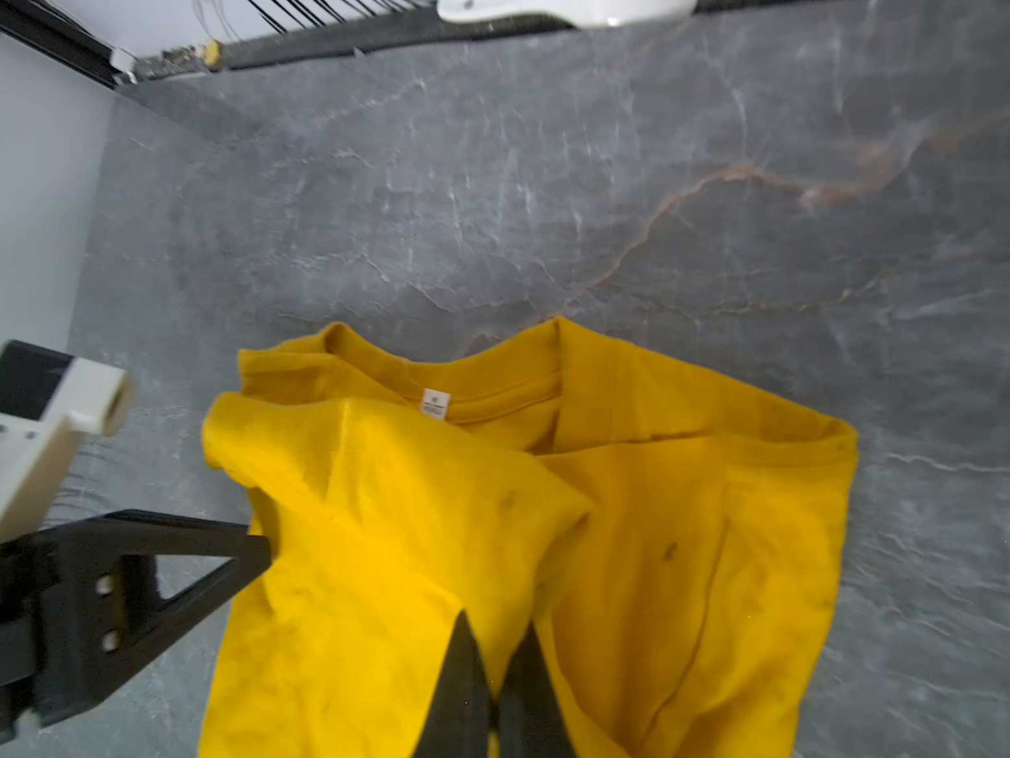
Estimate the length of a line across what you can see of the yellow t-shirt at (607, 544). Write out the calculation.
Actual span ≈ 23.1 cm
Edges: (272, 544), (842, 544)
Apparent span = 842 − 272 = 570 px
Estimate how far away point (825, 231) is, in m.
0.140
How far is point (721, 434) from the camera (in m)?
0.138
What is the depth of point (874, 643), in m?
0.128
